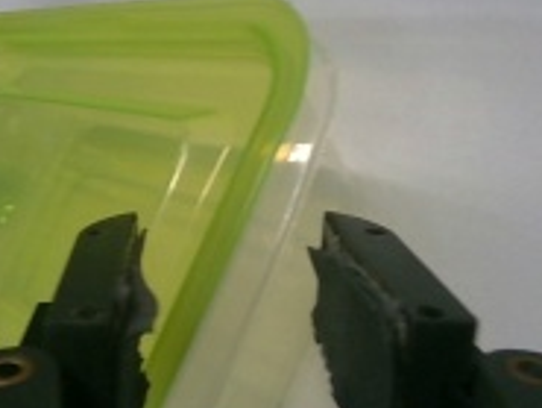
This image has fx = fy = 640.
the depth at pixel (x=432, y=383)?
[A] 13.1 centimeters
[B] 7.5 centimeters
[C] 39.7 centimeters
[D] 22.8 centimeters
B
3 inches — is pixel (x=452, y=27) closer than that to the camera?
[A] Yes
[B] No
B
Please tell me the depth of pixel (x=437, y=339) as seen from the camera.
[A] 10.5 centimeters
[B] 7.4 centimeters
B
